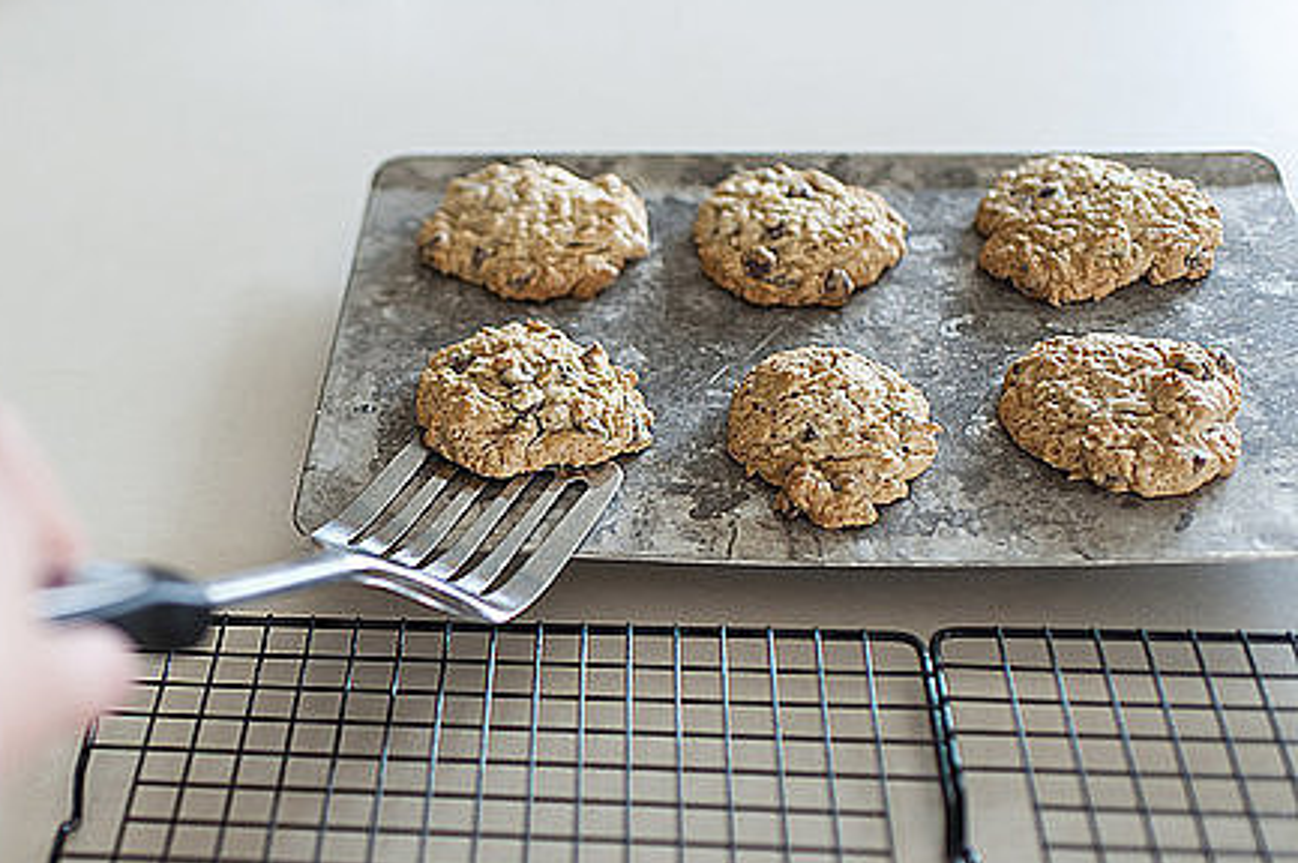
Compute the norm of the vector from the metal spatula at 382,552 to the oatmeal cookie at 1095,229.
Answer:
~0.281 m
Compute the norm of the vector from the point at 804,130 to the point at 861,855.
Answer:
~0.434 m
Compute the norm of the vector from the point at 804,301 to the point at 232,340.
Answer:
~0.209 m
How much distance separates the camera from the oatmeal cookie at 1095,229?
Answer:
~0.894 m
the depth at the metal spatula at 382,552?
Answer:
~0.799 m
